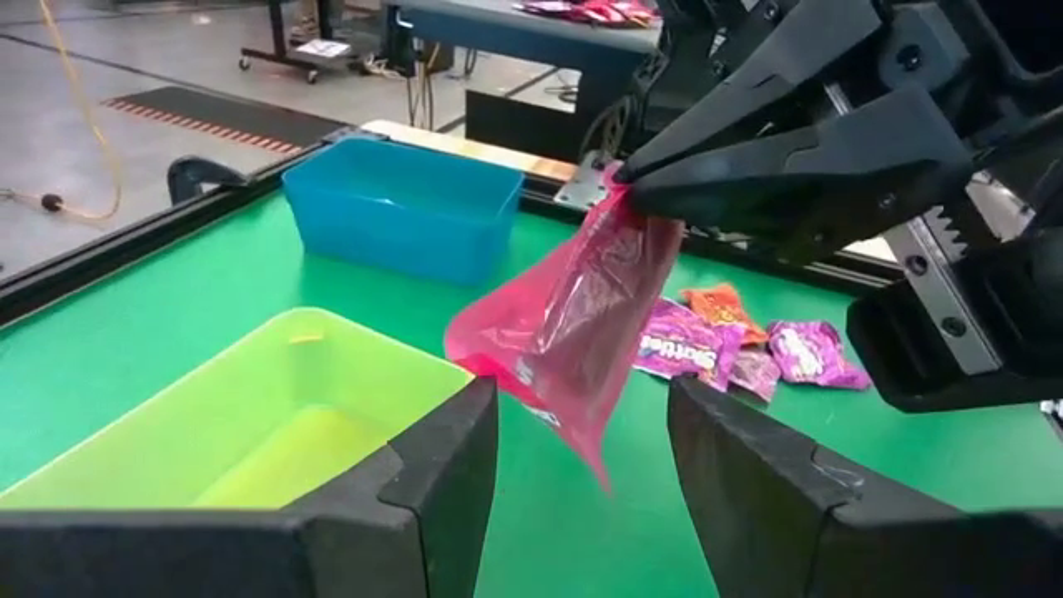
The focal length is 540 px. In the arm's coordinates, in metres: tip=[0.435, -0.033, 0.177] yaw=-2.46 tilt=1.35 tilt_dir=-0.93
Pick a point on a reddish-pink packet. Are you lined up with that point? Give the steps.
Reddish-pink packet: at (565, 324)
Going straight down, the gripper lands: below the image
Error right in the image ≈ -0.004 m
Error up in the image ≈ 0.020 m
Image right, in the arm's axes = (cos(yaw), sin(yaw)) = (cos(-2.46), sin(-2.46)) = (-0.777, -0.630)
Image up, in the arm's axes = (-sin(yaw), cos(yaw)) = (0.630, -0.777)
Move = error right * image right + error up * image up = -0.004 * (-0.777, -0.630) + 0.020 * (0.630, -0.777) = (0.016, -0.013) m
Goal = tip + move = (0.435, -0.033) + (0.016, -0.013) = (0.451, -0.046) m
Distance to move = sqrt(0.016^2 + (-0.013)^2) = 0.021 m
Lined up (within 0.02 m)? 0.021 >= 0.02, so no
